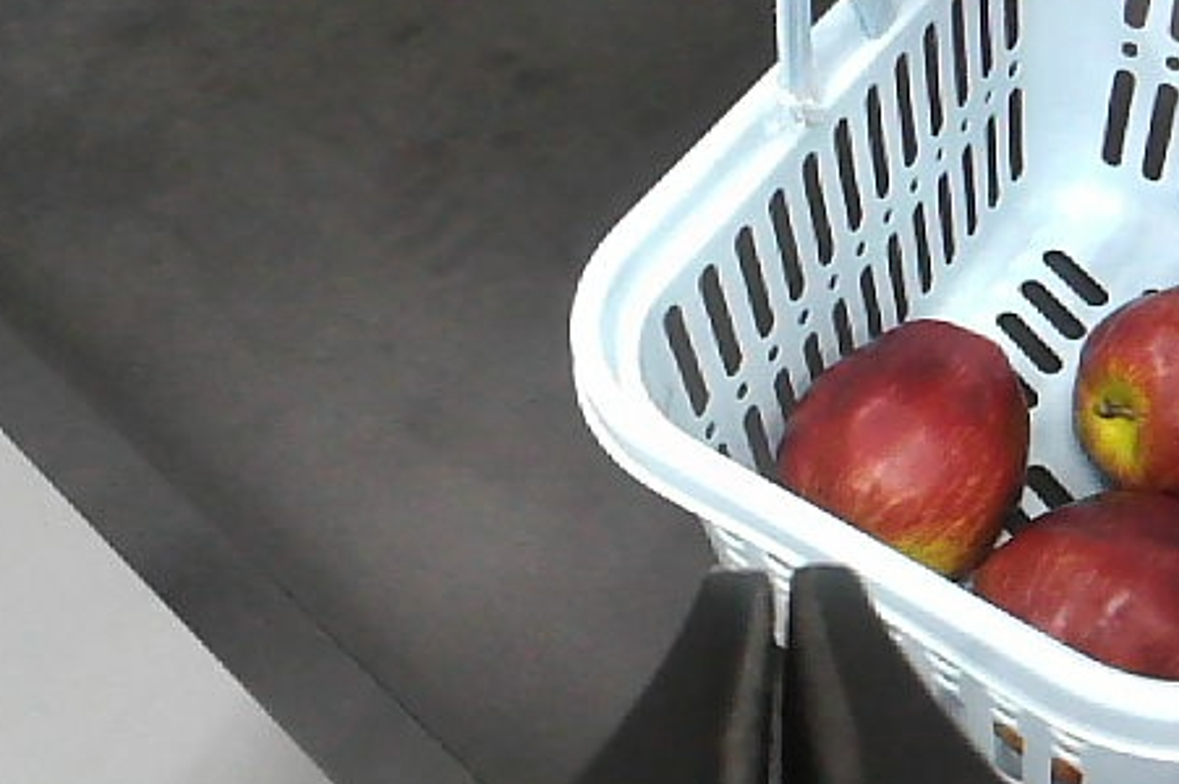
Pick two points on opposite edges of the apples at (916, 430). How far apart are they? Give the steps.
True size ≈ 6.7 cm
Opposite edges: (821, 377), (1020, 488)
Size in pixels = √((1020 − 821)² + (488 − 377)²) = 228 px
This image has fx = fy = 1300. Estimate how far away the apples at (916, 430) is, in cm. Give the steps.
Distance from the camera = focal length × true size ÷ size in pixels = 1300 × 6.7 ÷ 228 = 38.2 cm
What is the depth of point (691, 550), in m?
0.439
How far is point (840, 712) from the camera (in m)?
0.091
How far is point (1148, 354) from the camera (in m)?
0.389
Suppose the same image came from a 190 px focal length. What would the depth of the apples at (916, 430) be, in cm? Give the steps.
Distance from the camera = focal length × true size ÷ size in pixels = 190 × 6.7 ÷ 228 = 5.6 cm
